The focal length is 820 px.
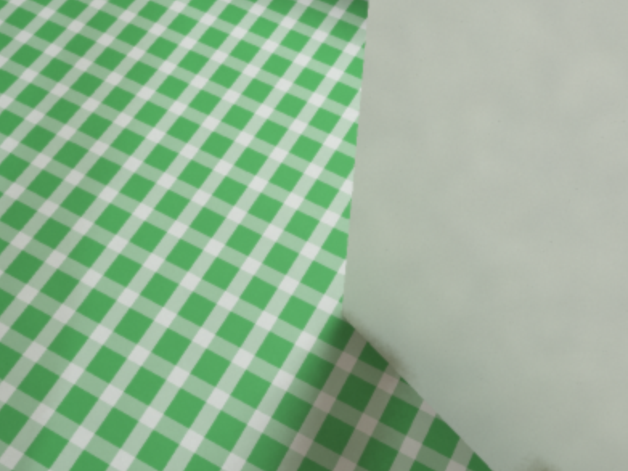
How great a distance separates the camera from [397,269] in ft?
1.923

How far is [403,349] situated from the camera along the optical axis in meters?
0.676

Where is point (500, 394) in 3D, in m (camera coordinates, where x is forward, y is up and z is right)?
(0.577, -0.111, 0.130)

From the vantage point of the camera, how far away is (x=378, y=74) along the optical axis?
44.5 cm

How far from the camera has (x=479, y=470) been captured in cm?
68.3

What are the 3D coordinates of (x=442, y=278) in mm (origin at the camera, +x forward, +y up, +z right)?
(537, -28, 84)

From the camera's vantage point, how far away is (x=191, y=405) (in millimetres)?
708

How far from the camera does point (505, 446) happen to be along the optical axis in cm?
62.8

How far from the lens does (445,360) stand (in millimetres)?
619

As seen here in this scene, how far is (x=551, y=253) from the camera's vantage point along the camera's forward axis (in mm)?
417

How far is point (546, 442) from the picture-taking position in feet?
1.849
